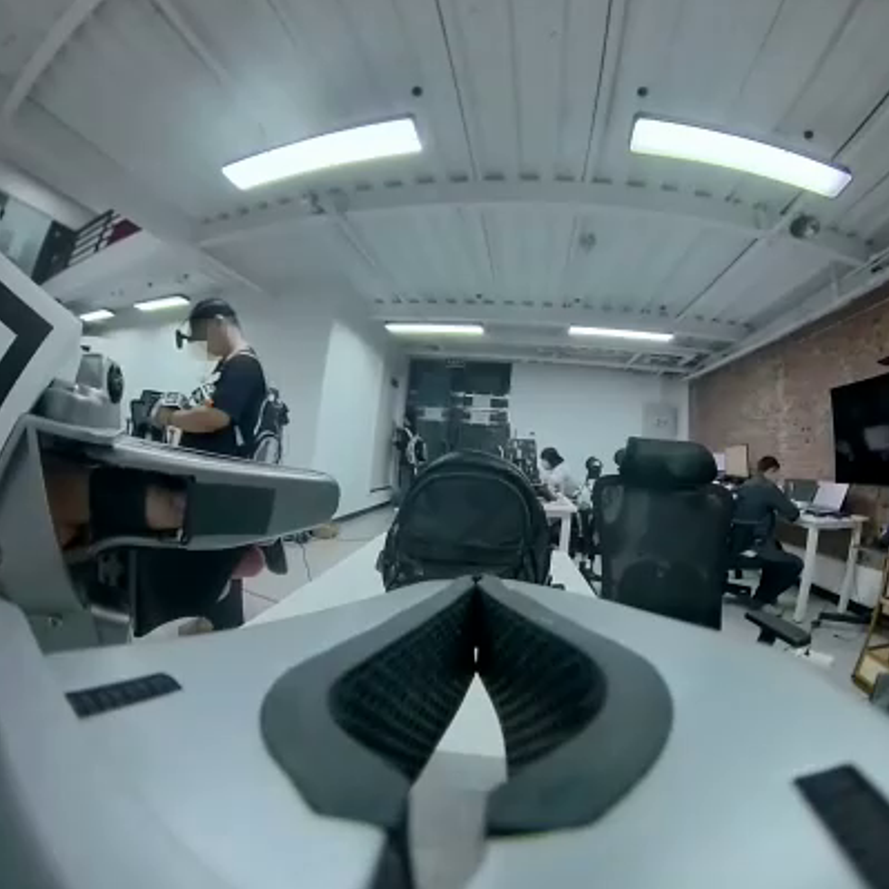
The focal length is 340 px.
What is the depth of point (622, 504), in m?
1.06
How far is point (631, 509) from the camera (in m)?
1.05
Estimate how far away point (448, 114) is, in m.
1.51
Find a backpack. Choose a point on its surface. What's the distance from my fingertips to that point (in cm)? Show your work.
Where the fingertips would meet: pixel (457, 573), depth ≈ 10.7 cm
Backpack: pixel (464, 518), depth ≈ 56.6 cm
Forward = object depth - fingertip depth = 56.6 - 10.7 = 45.9 cm
Right of the fingertips ≈ -1.6 cm
Down from the fingertips ≈ 12.4 cm
Total distance = sqrt(forward^2 + right^2 + down^2) = sqrt(45.9^2 + (-1.6)^2 + 12.4^2) = 47.6 cm
